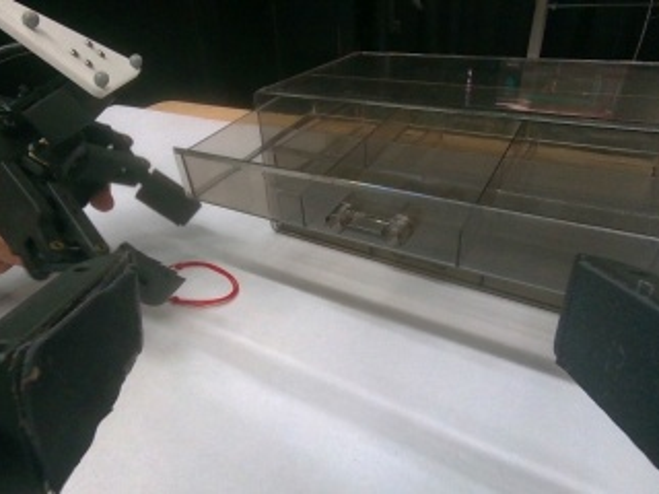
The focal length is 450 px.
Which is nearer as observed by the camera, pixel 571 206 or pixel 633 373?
pixel 633 373

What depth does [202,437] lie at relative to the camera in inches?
7.76

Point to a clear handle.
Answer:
(369, 221)

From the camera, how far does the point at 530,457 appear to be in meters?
0.184

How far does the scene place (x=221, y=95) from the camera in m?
1.628

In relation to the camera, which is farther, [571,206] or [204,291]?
[204,291]

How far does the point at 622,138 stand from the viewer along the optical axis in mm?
194

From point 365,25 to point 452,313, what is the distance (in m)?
1.616

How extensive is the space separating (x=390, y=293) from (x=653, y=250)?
151 millimetres

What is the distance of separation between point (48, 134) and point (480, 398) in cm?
24.3

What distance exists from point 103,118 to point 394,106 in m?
0.536

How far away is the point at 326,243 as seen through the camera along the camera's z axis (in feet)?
1.029

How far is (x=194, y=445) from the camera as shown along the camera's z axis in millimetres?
194

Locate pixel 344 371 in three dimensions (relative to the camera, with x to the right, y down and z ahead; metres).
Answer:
(0.007, 0.062, 0.225)

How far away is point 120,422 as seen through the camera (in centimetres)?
20.5

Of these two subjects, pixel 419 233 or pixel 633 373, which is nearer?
pixel 633 373

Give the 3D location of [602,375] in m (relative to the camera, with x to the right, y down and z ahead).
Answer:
(0.046, 0.022, 0.079)

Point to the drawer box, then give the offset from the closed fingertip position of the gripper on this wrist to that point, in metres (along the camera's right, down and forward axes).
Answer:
(484, 155), offset (0.075, -0.052, 0.114)

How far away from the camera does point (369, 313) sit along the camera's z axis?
0.258 m
